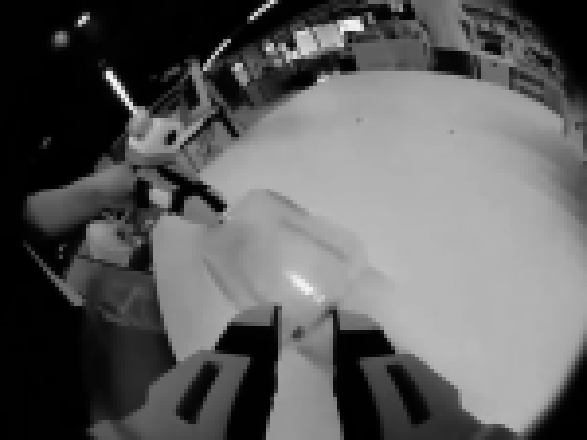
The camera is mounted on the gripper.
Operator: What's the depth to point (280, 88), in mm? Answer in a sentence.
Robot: The distance between the lens and point (280, 88) is 3963 millimeters.
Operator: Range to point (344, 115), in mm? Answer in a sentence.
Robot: The camera depth at point (344, 115) is 440 millimeters.
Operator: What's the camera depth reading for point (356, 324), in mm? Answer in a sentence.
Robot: Point (356, 324) sits 86 millimeters from the camera.
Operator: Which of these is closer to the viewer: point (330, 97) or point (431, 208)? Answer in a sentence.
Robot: Between point (330, 97) and point (431, 208), the one more in the foreground is point (431, 208).
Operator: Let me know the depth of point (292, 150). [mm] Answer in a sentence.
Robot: In camera coordinates, point (292, 150) has a depth of 418 millimeters.
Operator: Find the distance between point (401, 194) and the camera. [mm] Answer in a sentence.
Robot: The estimated depth of point (401, 194) from the camera is 228 millimeters.
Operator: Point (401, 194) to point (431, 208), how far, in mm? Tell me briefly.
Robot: Straight-line distance, point (401, 194) to point (431, 208): 46 millimeters.
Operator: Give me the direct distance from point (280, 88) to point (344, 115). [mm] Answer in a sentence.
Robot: The vector from point (280, 88) to point (344, 115) has a length of 4702 millimeters.
